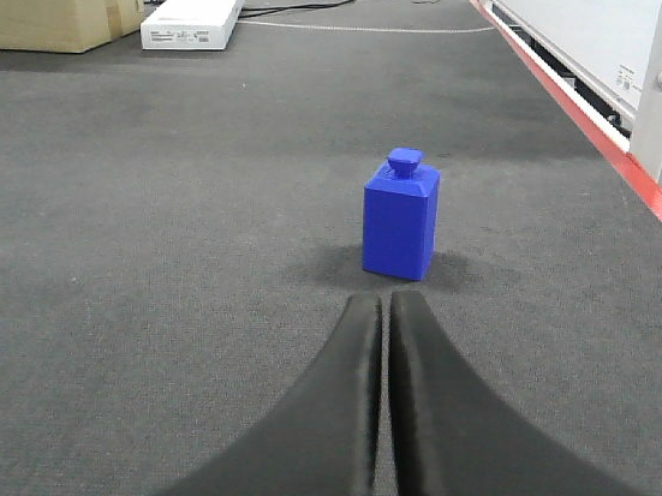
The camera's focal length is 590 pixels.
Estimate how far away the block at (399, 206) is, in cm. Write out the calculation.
True size: about 9.3 cm
Endpoints: (394, 276), (405, 148)
Size in pixels = sqrt((405 - 394)^2 + (276 - 148)^2) = 128 px
Depth = focal length * true size / size in pixels = 590 * 9.3 / 128 = 42.9 cm
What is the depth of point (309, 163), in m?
0.624
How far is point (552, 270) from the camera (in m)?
0.450
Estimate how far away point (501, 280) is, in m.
0.437
